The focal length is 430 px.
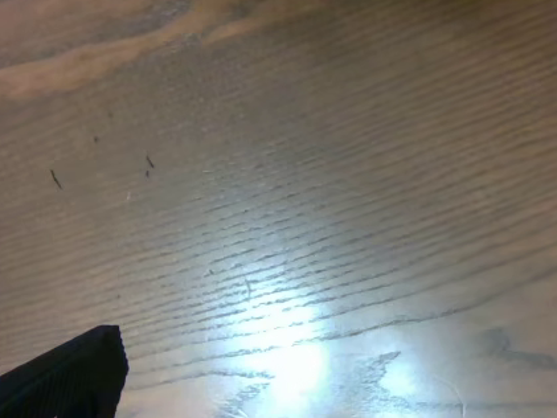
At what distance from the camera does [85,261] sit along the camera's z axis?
0.243 metres

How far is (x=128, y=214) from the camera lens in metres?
0.232

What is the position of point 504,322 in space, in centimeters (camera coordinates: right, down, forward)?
(12.0, 6.0, 21.6)

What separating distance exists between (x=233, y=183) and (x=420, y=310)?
0.118 m

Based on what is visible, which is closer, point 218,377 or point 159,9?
point 159,9

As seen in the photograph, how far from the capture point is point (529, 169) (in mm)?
194

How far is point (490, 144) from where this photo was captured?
0.194 m

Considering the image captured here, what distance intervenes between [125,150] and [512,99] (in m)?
0.189

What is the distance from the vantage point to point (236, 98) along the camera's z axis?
20.7 centimetres

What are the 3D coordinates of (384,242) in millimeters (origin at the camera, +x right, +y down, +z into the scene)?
(54, 17, 215)

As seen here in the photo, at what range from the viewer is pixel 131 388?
26.2cm

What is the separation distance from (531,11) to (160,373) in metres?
0.267

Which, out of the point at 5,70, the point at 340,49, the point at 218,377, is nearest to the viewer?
the point at 340,49

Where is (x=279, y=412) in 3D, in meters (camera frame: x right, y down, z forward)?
(0.001, 0.118, 0.251)

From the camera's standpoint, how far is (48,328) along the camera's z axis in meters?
0.259

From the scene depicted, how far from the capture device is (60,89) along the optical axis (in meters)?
0.219

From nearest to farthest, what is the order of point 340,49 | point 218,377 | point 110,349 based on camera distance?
point 110,349 → point 340,49 → point 218,377

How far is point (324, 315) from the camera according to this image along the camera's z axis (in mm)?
231

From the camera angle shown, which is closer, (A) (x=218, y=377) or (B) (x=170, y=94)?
(B) (x=170, y=94)

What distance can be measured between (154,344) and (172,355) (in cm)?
1.2

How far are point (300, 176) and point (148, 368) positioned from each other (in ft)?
0.473

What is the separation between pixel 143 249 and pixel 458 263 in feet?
0.541

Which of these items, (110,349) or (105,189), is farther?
(105,189)
